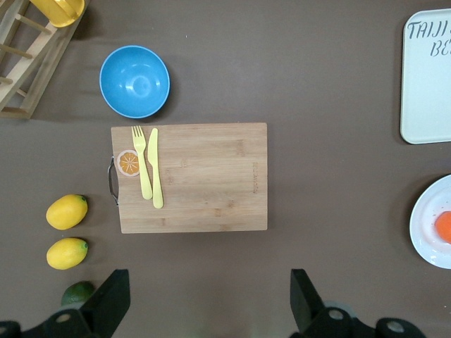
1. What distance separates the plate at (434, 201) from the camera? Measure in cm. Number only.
60.9
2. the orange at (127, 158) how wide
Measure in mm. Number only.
46
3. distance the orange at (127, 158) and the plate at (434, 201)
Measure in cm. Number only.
68.4
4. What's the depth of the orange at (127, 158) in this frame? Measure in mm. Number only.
579
